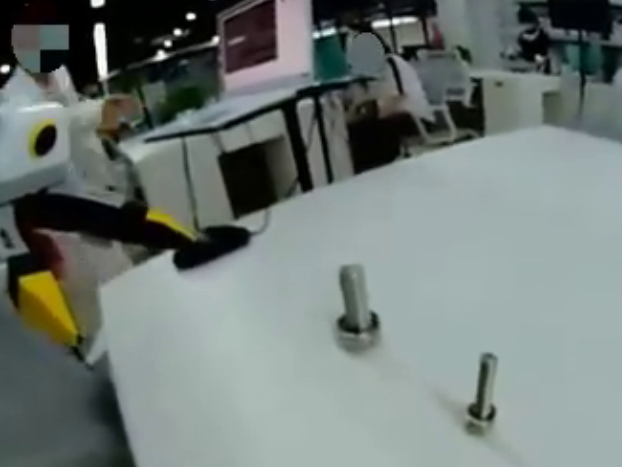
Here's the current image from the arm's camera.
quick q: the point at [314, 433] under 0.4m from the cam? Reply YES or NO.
YES.
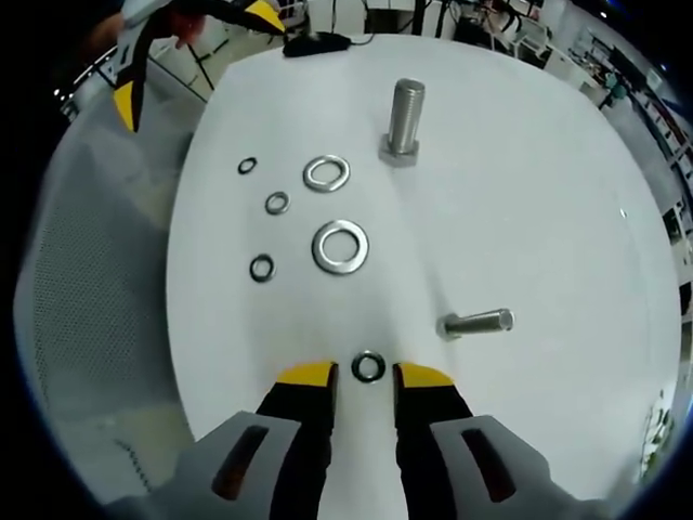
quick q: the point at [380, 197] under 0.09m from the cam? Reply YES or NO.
NO.
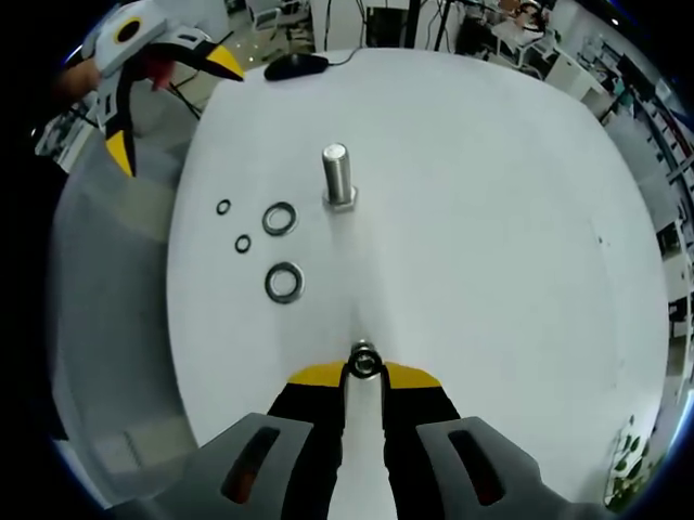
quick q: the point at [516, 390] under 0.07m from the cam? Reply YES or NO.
NO.
